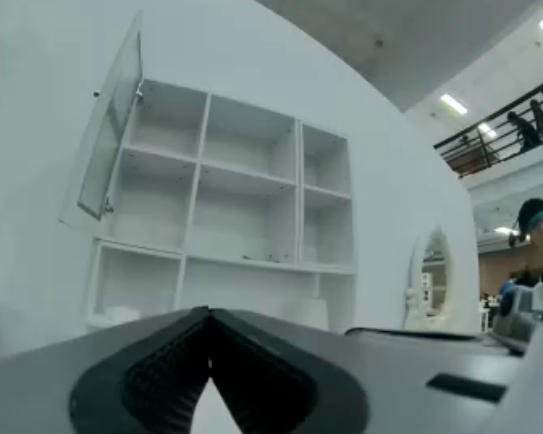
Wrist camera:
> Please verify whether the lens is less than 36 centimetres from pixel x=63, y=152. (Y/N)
N
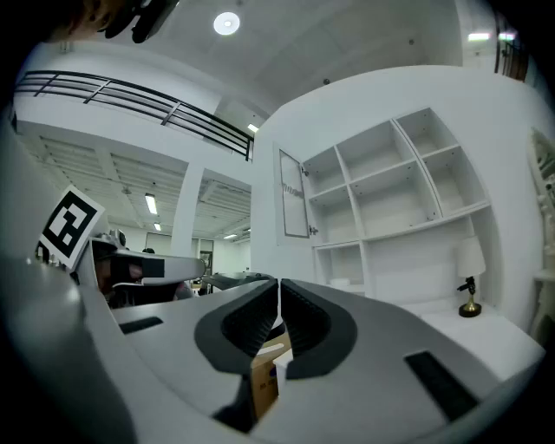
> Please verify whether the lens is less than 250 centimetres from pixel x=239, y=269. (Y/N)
N
